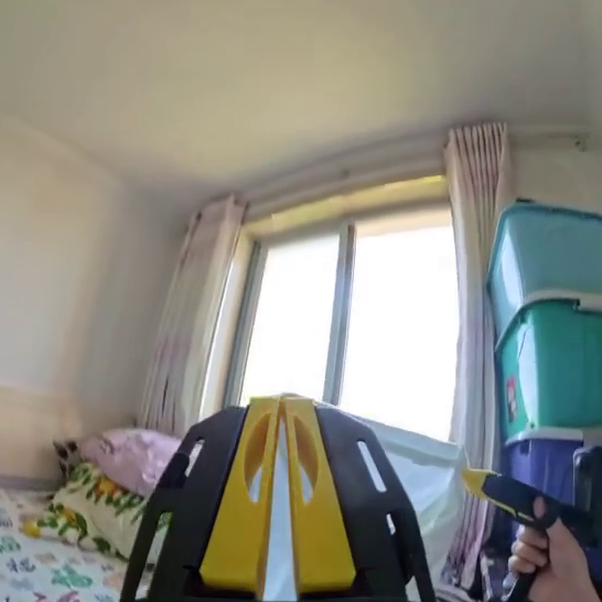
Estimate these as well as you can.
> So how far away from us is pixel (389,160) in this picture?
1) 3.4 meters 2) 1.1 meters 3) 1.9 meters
3) 1.9 meters
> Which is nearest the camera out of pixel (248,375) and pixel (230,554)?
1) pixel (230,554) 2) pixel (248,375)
1) pixel (230,554)
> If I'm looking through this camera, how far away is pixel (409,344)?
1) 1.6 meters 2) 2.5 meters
1) 1.6 meters
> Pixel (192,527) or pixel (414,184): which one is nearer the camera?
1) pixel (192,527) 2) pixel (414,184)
1) pixel (192,527)
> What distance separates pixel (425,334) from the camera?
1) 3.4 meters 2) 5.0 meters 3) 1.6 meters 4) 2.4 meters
3) 1.6 meters
